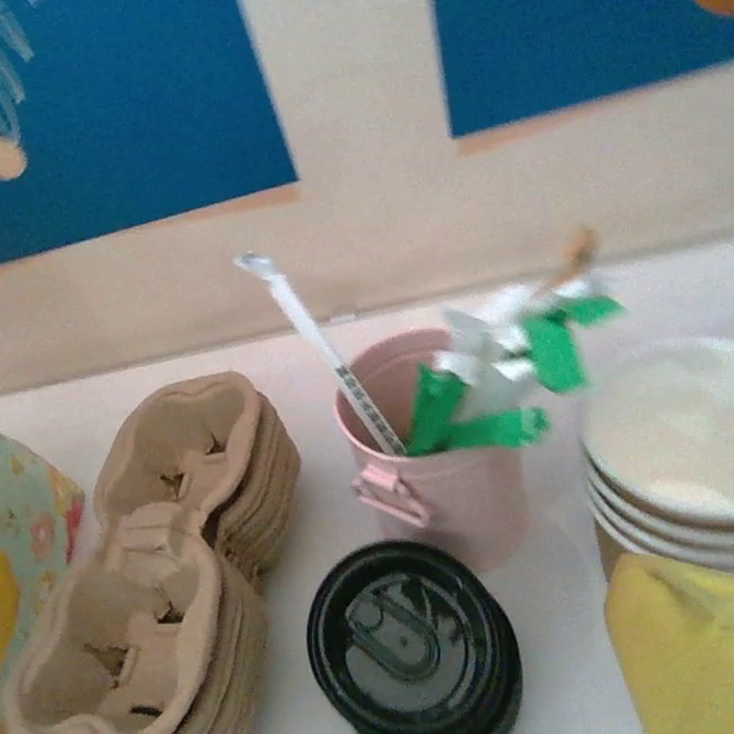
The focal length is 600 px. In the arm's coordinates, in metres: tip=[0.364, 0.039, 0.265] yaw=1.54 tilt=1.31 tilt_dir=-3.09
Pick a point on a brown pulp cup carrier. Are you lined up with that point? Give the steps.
Brown pulp cup carrier: at (147, 643)
Going straight down, the gripper lands: below the picture
Gap right in the picture ≈ -0.155 m
Gap up in the picture ≈ 0.090 m
Picture right, in the arm's axes = (cos(yaw), sin(yaw)) = (cos(1.54), sin(1.54)) = (0.031, 1.000)
Picture up, in the arm's axes = (-sin(yaw), cos(yaw)) = (-1.000, 0.031)
Move = gap right × picture right + gap up × picture up = -0.155 × (0.031, 1.000) + 0.090 × (-1.000, 0.031) = (-0.095, -0.152) m
Goal = tip + move = (0.364, 0.039) + (-0.095, -0.152) = (0.269, -0.113) m
Length of the move = √((-0.095)² + (-0.152)²) = 0.179 m
Lined up (within 0.02 m)? 0.179 ≥ 0.02, so no
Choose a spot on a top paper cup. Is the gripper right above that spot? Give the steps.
Top paper cup: at (691, 421)
Going straight down, the gripper lands: below the picture
Gap right in the picture ≈ 0.134 m
Gap up in the picture ≈ 0.140 m
Picture right, in the arm's axes = (cos(yaw), sin(yaw)) = (cos(1.54), sin(1.54)) = (0.031, 1.000)
Picture up, in the arm's axes = (-sin(yaw), cos(yaw)) = (-1.000, 0.031)
Move = gap right × picture right + gap up × picture up = 0.134 × (0.031, 1.000) + 0.140 × (-1.000, 0.031) = (-0.136, 0.138) m
Goal = tip + move = (0.364, 0.039) + (-0.136, 0.138) = (0.228, 0.177) m
Length of the move = √((-0.136)² + 0.138²) = 0.194 m
Lined up (within 0.02 m)? 0.194 ≥ 0.02, so no
